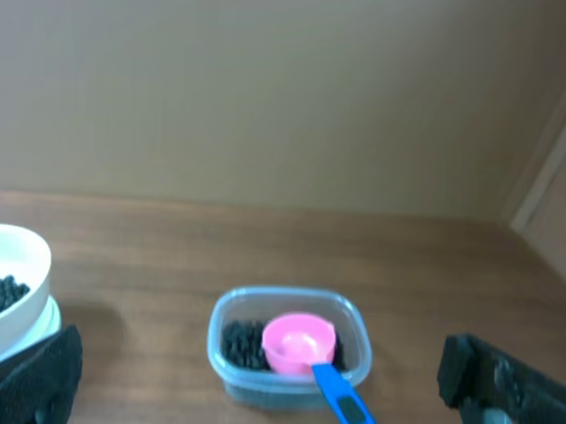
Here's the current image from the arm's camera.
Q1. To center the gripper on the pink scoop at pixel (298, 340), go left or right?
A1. right

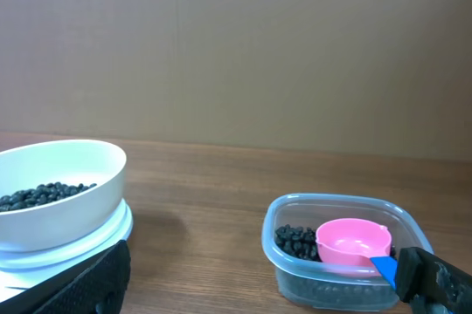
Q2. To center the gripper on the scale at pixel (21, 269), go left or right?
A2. left

